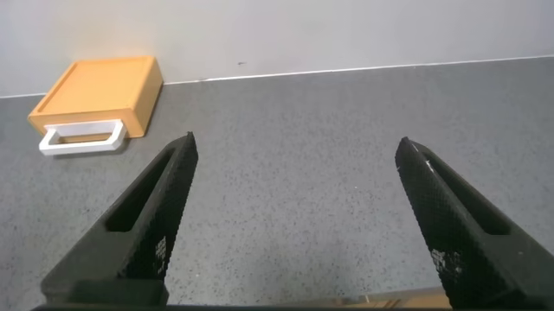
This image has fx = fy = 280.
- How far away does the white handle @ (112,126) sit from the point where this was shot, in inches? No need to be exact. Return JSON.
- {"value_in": 22}
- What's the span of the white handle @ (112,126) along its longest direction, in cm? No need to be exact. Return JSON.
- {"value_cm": 16}
